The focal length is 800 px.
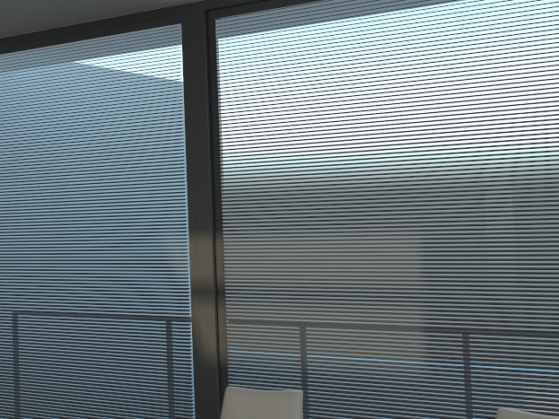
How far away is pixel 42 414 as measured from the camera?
4730 mm

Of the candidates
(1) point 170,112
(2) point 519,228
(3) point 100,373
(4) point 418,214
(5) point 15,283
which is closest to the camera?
(2) point 519,228

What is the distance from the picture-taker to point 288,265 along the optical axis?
388cm

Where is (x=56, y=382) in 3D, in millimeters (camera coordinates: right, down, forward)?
(-1263, 982, 4667)

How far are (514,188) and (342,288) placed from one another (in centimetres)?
93

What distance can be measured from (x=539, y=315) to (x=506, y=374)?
0.29 metres

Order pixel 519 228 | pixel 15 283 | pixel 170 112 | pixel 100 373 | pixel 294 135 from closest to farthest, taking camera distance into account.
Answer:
pixel 519 228, pixel 294 135, pixel 170 112, pixel 100 373, pixel 15 283

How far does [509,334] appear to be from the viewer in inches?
131

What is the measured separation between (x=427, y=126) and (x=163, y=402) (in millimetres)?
2019

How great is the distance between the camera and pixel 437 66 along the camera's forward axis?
11.4ft

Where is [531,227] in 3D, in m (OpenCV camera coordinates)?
(1.05, 0.07, 3.26)

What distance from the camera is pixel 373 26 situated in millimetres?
3610

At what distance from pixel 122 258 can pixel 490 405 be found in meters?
2.10

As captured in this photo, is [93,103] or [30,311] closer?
[93,103]

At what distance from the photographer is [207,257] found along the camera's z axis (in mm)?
4090

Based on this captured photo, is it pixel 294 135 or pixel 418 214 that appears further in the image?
pixel 294 135

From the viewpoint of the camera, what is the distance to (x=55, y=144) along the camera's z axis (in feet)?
15.1

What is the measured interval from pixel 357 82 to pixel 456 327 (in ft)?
3.92

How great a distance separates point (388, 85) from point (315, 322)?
1.16 m

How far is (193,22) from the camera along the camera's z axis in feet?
13.4

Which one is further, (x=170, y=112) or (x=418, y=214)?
(x=170, y=112)

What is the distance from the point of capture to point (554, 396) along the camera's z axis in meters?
3.23

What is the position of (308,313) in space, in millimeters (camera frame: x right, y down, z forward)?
(138, 493, 3812)
